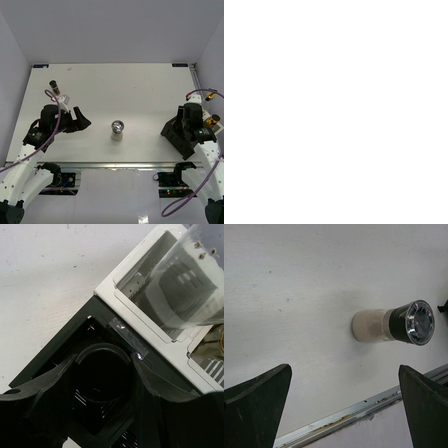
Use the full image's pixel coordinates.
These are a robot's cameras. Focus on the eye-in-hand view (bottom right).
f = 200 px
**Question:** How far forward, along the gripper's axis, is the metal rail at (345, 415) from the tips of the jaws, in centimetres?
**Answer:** roughly 5.3 centimetres

